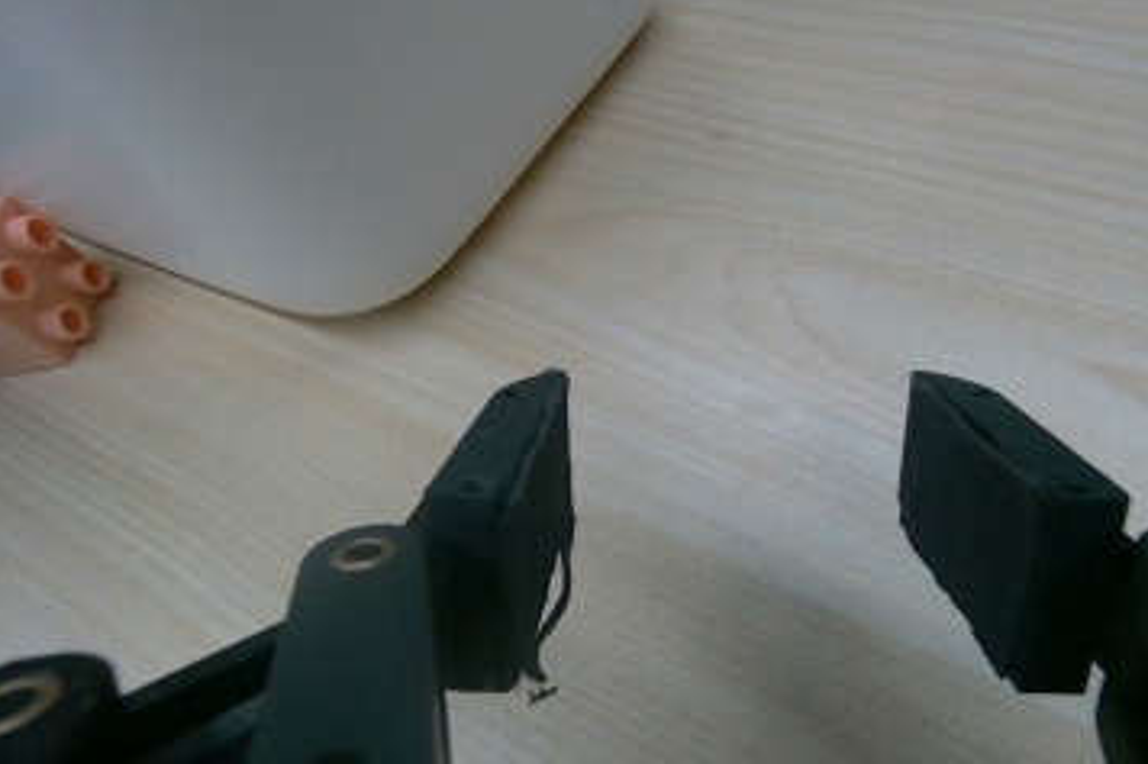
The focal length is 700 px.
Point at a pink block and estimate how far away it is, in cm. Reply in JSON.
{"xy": [33, 307], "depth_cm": 17.8}
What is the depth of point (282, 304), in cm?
16.8
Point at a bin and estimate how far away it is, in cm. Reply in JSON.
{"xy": [317, 137], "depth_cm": 13.3}
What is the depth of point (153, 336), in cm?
18.6
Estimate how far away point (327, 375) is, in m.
0.171
